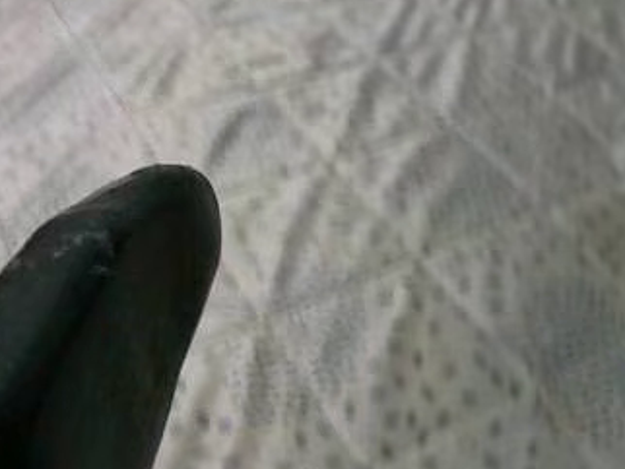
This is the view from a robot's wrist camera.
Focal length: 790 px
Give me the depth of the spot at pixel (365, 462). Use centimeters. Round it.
37cm
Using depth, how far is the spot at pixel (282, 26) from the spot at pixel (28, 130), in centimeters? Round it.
21cm
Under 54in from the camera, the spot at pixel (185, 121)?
yes
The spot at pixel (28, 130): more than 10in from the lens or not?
yes
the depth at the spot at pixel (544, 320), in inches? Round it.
17in
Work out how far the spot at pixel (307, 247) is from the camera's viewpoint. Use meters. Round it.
0.46m
